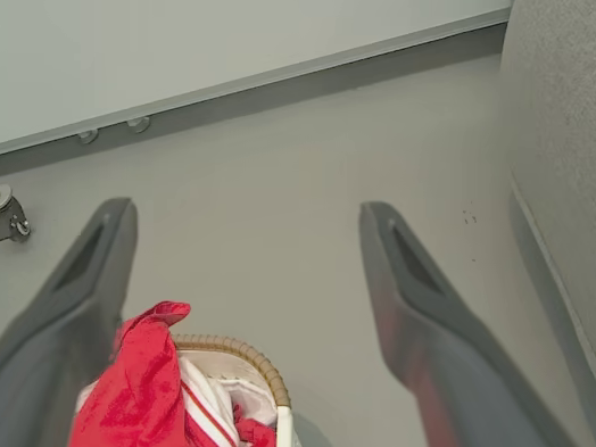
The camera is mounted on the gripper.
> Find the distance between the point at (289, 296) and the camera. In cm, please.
61.7 centimetres
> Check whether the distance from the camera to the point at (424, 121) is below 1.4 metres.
Yes
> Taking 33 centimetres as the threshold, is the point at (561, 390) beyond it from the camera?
Yes
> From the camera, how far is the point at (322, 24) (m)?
0.693 metres
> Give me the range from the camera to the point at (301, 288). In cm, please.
61.9 centimetres
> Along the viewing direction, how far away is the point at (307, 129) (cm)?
76.7 centimetres
